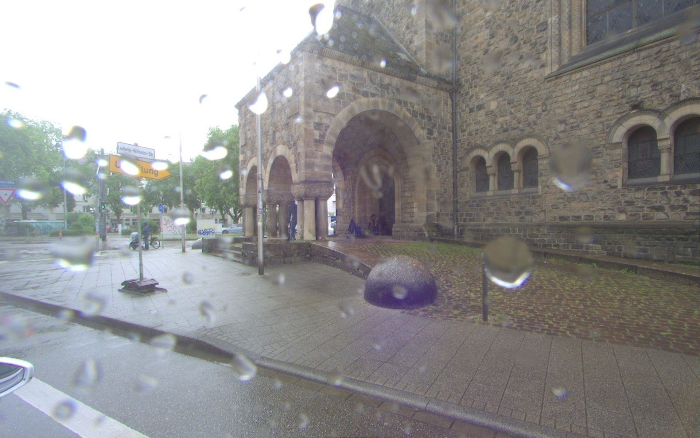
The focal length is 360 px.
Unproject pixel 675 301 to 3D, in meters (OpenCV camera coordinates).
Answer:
(5.24, 1.17, 5.76)

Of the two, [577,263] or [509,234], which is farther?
[509,234]

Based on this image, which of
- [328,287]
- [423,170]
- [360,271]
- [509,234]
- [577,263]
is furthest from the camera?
[423,170]

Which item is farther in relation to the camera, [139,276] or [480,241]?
[480,241]

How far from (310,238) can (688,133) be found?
10.8 metres

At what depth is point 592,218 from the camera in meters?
11.0

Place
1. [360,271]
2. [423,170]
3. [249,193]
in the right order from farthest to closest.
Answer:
[249,193], [423,170], [360,271]

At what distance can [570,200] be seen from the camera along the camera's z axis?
11472 millimetres

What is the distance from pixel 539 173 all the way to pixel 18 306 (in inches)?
574

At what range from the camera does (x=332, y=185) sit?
11.9 m

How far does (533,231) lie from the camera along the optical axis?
12.4 meters

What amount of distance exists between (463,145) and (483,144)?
94 centimetres

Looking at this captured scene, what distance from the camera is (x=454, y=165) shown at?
15197 mm

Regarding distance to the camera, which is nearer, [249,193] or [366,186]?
[249,193]

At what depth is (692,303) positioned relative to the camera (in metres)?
5.59

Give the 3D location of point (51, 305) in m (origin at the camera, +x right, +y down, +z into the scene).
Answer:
(-5.59, 1.43, 6.69)

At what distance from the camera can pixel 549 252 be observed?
11.9 metres

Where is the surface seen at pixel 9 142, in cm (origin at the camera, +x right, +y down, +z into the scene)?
(-4464, -1046, 4687)

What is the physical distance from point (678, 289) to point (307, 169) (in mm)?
9254

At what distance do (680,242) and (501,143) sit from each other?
20.2 ft

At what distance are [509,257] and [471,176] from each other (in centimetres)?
515

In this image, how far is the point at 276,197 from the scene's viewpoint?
14208 millimetres

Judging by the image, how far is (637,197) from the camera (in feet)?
32.8
